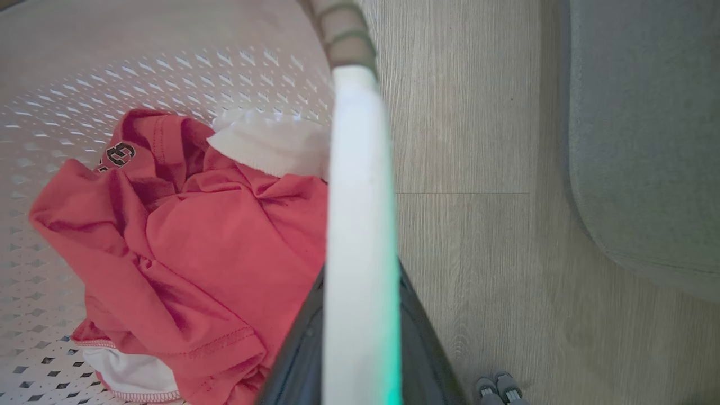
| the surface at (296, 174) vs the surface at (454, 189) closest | the surface at (296, 174) |
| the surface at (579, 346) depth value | 31 cm |
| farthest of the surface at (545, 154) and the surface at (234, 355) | the surface at (545, 154) |
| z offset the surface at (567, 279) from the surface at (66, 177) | 15 cm |
